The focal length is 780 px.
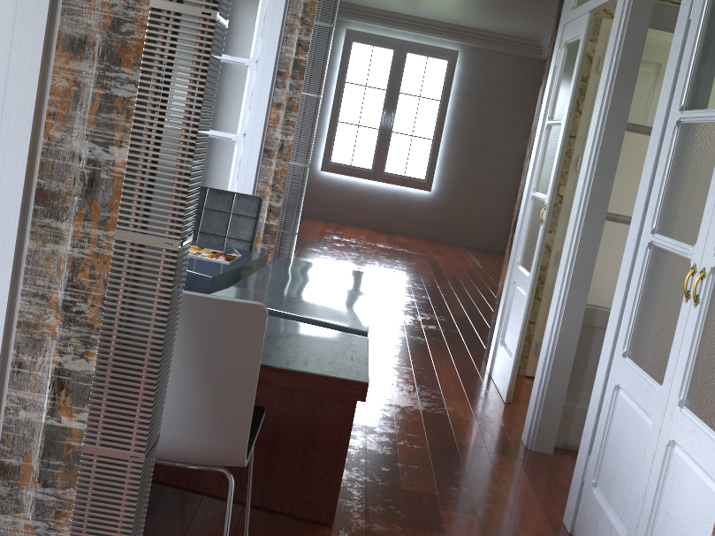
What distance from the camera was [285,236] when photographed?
14.8 feet

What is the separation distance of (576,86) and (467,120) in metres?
6.86

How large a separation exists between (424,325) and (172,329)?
451 centimetres

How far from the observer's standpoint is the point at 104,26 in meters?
1.34

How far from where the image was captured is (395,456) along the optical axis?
3.41 meters

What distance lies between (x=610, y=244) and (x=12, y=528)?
2934 mm

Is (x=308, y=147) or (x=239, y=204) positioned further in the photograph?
(x=308, y=147)

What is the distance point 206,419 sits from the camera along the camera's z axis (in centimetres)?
190

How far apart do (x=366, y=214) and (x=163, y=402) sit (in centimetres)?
965

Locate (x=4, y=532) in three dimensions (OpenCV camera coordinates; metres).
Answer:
(-0.65, 0.49, 1.50)

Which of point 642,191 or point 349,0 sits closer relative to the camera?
point 642,191

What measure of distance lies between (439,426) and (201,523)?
5.10ft

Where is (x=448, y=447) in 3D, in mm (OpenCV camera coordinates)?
(419, 820, 3623)

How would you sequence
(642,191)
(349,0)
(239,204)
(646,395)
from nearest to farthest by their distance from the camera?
(646,395), (642,191), (239,204), (349,0)

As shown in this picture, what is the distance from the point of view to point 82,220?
1.40 m

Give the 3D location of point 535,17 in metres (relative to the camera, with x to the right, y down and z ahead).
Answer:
(2.05, -2.90, 8.82)

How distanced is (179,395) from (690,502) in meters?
1.39

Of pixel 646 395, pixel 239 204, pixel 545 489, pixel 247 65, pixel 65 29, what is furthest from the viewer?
pixel 247 65

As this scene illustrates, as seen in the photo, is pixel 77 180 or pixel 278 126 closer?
pixel 77 180

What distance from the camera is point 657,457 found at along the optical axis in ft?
7.73

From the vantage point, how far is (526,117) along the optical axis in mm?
10852

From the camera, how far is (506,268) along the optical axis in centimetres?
504

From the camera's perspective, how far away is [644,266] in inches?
107
